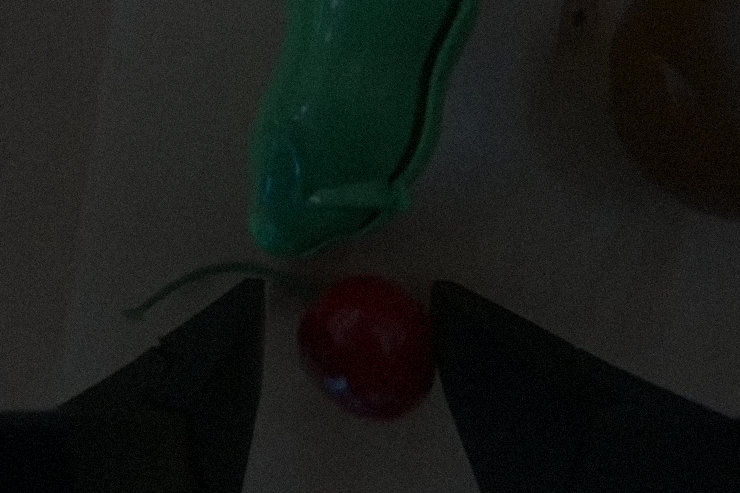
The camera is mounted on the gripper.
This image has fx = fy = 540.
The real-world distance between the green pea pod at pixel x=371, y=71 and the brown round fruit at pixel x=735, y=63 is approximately 49 millimeters.
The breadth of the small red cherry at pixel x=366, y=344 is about 27 millimeters.
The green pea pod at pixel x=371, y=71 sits 83 millimeters from the camera.
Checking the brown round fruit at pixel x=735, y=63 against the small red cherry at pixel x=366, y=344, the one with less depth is the brown round fruit.
